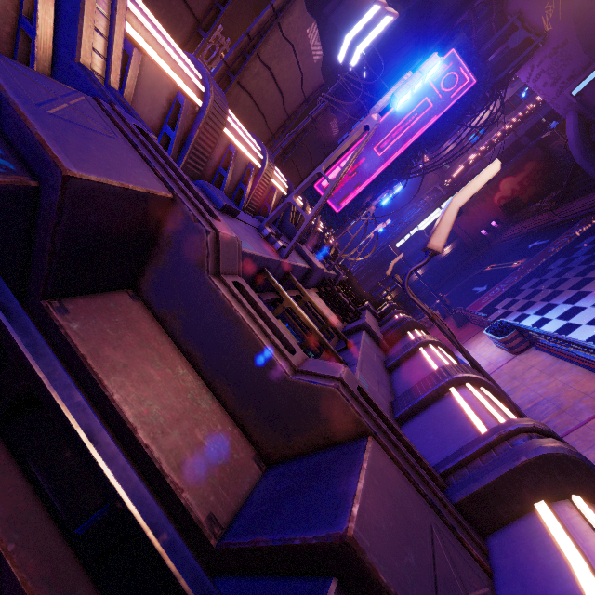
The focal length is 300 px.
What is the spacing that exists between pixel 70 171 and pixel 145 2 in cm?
702

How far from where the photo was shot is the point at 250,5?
6725cm

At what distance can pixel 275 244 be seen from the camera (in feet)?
14.2

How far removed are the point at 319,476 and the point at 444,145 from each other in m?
50.6

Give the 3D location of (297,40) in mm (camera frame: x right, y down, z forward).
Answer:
(13, -7405, 8570)

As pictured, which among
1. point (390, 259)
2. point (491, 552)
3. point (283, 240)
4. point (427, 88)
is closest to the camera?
point (491, 552)

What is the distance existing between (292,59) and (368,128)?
700cm

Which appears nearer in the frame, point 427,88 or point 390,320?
point 390,320

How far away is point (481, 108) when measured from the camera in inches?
874

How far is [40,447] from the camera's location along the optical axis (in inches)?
40.1

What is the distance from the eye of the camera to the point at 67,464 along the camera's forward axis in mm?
1035

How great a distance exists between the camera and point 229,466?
4.48 ft

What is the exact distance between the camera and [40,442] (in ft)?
3.36

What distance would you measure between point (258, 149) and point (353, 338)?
3.70m

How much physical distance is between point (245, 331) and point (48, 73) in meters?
2.12

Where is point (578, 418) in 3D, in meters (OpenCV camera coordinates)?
(7.13, 3.08, 7.54)

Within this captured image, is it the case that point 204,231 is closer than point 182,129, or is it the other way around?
point 204,231

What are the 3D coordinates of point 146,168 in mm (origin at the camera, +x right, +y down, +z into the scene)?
(-766, -653, 1509)

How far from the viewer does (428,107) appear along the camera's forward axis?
20109 millimetres

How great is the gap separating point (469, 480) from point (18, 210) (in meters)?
2.28

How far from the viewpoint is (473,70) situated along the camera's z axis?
19438 mm

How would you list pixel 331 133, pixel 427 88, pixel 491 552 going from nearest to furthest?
pixel 491 552 → pixel 331 133 → pixel 427 88

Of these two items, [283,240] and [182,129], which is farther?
[283,240]
